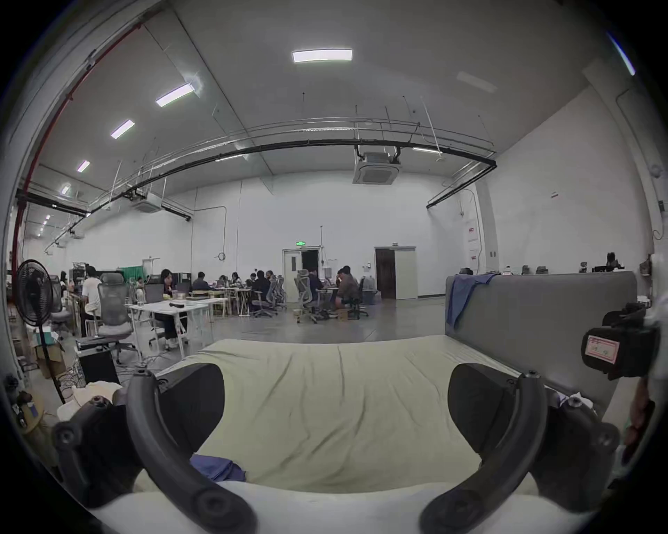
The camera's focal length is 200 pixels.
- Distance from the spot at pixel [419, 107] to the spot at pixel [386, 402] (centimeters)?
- 606.3 cm
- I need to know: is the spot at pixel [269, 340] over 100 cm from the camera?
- yes
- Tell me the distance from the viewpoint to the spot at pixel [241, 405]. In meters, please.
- 0.656 m
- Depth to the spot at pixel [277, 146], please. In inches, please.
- 137.2 in
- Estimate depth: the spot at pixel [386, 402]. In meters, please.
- 0.705 m
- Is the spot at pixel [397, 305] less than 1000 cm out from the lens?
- yes
